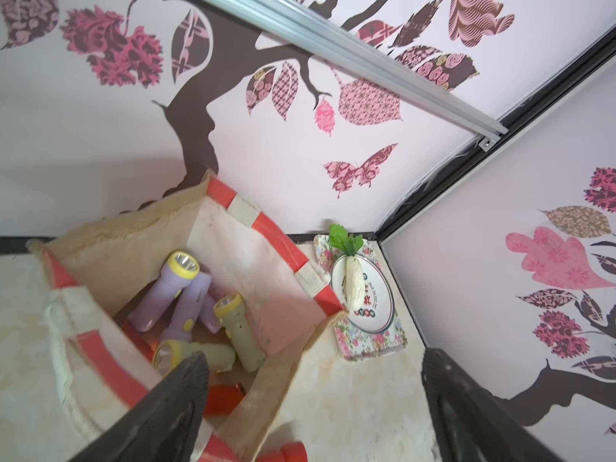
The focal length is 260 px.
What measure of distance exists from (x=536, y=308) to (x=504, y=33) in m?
0.539

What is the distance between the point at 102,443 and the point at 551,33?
2.332ft

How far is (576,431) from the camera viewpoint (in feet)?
1.741

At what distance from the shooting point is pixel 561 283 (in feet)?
1.794

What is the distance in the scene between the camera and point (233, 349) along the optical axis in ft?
1.444

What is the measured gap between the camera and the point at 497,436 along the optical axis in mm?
62

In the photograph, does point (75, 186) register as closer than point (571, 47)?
Yes

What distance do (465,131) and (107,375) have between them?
77.2 centimetres

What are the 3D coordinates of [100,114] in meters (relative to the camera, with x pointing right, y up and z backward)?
(-0.257, 0.136, -0.320)

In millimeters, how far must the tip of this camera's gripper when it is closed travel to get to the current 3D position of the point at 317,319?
265

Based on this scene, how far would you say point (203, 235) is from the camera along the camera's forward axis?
40.7 centimetres

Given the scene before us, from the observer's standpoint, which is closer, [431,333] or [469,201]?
[469,201]

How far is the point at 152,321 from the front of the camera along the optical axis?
393 millimetres

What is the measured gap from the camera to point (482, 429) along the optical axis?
0.222ft

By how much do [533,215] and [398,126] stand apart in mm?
383

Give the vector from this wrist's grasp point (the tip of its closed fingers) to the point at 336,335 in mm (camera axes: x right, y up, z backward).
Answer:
(63, -170, -483)

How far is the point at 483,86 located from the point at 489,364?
61.7 centimetres

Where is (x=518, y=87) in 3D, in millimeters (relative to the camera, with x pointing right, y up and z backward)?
(455, 290, -536)

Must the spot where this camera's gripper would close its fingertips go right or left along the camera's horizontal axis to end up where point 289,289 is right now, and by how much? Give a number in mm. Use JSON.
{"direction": "left", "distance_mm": 29}

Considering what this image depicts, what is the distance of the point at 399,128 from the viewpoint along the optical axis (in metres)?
0.535

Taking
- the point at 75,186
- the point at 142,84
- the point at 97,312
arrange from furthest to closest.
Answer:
the point at 75,186 > the point at 142,84 > the point at 97,312

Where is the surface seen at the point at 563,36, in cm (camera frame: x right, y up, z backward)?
(47.1, 33.4, -45.1)

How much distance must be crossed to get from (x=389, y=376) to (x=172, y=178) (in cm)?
59.9

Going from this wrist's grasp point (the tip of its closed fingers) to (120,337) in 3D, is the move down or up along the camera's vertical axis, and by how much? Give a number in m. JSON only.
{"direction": "down", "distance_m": 0.042}

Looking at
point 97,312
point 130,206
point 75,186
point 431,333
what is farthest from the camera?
point 431,333

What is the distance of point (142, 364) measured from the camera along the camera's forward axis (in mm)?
238

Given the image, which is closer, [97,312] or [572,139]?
[97,312]
